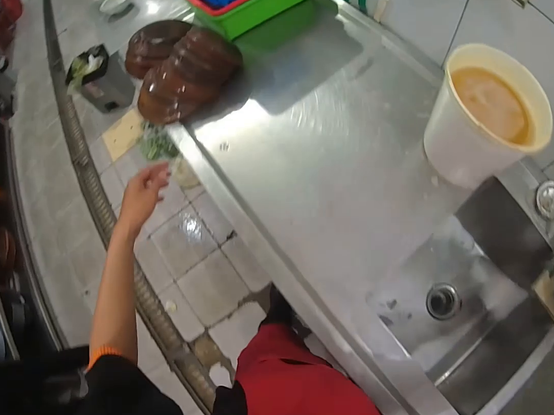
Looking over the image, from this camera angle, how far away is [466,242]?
2.913 feet

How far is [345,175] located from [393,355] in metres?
0.407

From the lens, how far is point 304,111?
0.765 metres

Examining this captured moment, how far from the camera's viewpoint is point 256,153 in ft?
2.425

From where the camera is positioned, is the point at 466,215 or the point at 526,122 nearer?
the point at 526,122

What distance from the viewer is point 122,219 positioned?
1.508 ft

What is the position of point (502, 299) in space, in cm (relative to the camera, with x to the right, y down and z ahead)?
(70.7, 29.3, 77.3)

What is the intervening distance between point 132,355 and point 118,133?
183.5 centimetres

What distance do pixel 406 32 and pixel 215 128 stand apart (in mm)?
615

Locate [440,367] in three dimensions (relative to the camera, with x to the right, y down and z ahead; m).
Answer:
(0.478, 0.477, 0.752)

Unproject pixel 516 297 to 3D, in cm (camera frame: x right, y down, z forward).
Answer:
(74.6, 28.3, 74.7)

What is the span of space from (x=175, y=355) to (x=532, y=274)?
1579 mm

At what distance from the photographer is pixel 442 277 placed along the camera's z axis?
0.883m

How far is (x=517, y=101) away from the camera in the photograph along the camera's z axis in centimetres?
47.6

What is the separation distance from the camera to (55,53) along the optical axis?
2.289 m

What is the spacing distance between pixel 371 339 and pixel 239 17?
891 mm

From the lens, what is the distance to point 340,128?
73.7 centimetres

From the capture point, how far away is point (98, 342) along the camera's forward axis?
1.197 ft

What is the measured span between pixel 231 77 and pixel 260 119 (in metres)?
0.153
